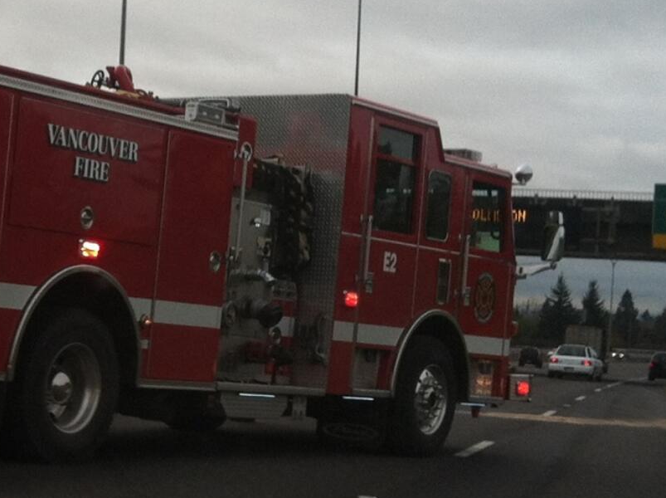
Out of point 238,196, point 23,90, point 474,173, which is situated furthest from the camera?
point 474,173

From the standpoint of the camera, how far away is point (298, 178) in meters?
12.9

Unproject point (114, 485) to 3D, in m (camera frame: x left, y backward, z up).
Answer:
(1.38, -9.87, -1.50)

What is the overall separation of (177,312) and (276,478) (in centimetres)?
140

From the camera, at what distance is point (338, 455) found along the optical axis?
1361 cm

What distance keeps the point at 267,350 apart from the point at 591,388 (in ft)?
112

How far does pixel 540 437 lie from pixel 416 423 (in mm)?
4960

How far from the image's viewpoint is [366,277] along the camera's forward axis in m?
13.2

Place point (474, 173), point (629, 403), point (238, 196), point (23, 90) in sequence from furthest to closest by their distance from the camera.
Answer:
point (629, 403) > point (474, 173) > point (238, 196) > point (23, 90)

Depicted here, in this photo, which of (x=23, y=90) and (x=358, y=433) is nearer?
(x=23, y=90)

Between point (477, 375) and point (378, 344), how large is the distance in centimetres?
185

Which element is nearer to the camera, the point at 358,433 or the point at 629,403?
the point at 358,433

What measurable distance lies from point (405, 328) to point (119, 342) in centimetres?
350

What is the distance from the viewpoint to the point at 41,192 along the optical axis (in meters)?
10.2

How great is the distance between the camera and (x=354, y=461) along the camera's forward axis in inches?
515

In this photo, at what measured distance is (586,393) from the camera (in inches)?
1562

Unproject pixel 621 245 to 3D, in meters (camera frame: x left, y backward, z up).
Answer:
(-10.80, -59.03, 0.14)

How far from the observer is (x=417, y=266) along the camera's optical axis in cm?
1402

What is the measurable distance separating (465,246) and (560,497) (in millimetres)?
3776

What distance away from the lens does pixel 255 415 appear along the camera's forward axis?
1247 cm

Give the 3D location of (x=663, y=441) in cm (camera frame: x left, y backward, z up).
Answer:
(-398, -1894, -232)

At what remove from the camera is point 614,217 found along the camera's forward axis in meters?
57.3

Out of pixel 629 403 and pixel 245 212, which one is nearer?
pixel 245 212
